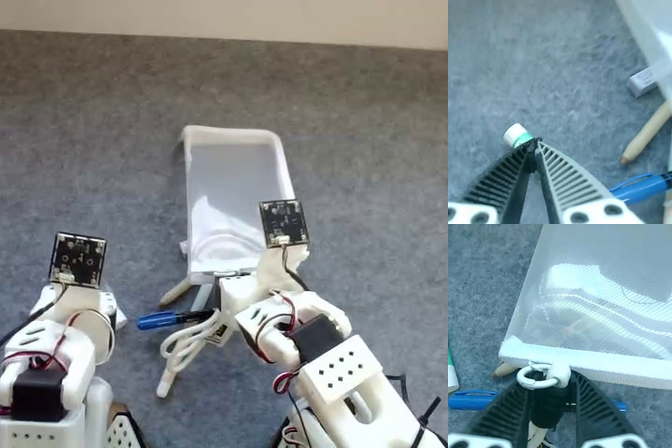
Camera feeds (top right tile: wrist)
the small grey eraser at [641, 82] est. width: 26 mm
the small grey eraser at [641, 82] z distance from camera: 200 mm
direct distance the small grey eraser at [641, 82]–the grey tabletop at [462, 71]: 184 mm
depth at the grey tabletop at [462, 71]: 231 mm
